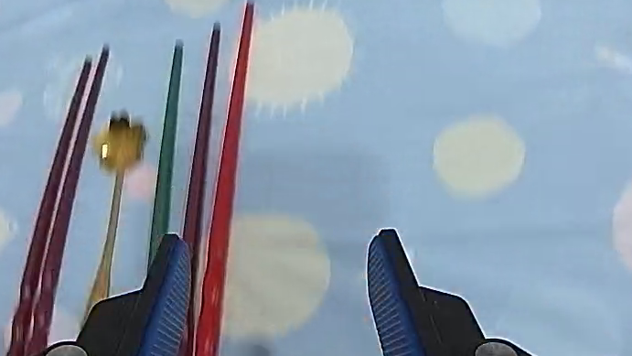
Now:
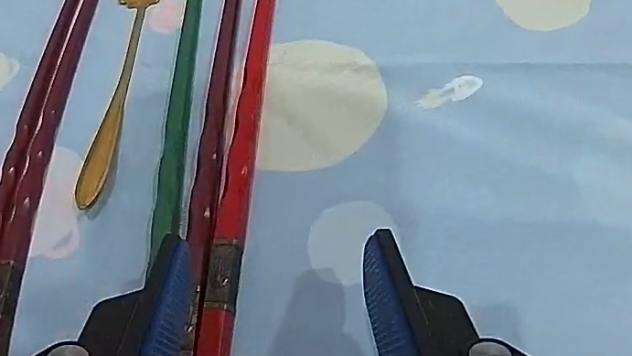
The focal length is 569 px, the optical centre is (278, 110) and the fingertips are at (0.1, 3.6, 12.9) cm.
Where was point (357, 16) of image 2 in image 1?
[308, 187]
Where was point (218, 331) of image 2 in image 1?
out of view
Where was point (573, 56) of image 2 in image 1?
[503, 218]
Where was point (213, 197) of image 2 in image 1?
out of view
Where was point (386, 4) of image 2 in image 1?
[333, 173]
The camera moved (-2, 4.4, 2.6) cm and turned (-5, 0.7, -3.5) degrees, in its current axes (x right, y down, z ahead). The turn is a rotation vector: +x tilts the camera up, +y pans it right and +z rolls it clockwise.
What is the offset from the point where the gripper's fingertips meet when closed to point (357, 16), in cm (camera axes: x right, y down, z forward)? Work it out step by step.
In image 1: (308, 187)
Lens distortion: small
Without the rotation = (308, 187) rotated by (5, -0.7, 3.5) degrees = (298, 138)
Parallax in y = 138 - 16 = 122 px
Pixels from centre = 138 - 110 = 28 px
Depth = (focal length * move down - pixels from centre * move ahead) / parallax = (569 * 4.4 - 28 * 2.6) / 122 = (2503.6 - 72.8) / 122 = 2430.8 / 122 = 19.9 cm
Right of the camera = (x - centre x) * depth / focal length = (357 - 278) * 19.9 / 569 = 2.8 cm
Down from the camera = (y - centre y) * depth / focal length = (16 - 110) * 19.9 / 569 = -3.3 cm
From the fingertips = (right, down, depth) - fingertips = (2.8, -3.3, 19.9) - (0.1, 3.6, 12.9) = (2.7, -6.9, 7.0) cm
If I closed now, would that point be between the fingertips? no
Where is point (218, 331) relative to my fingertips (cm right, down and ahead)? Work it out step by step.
In image 1: out of view, so can't triangulate
Depth ~ 13.6 cm
Right of the camera ~ -1.5 cm
Down from the camera ~ 5.6 cm
From the fingertips = (right, down, depth) - fingertips = (-1.5, 5.6, 13.6) - (0.1, 3.6, 12.9) = (-1.6, 2.0, 0.7) cm
If I closed now, would that point be between the fingertips? no
